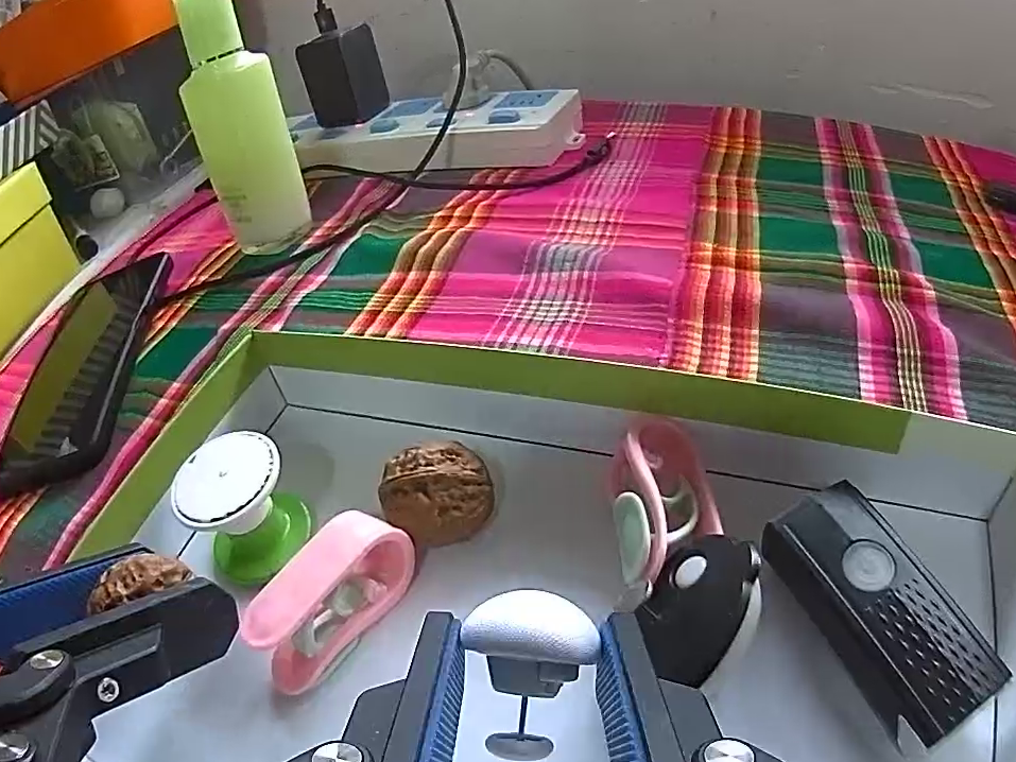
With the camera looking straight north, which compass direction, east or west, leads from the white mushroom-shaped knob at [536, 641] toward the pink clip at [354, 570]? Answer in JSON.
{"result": "west"}
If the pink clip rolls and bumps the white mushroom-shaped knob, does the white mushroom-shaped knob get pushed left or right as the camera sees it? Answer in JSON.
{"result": "right"}
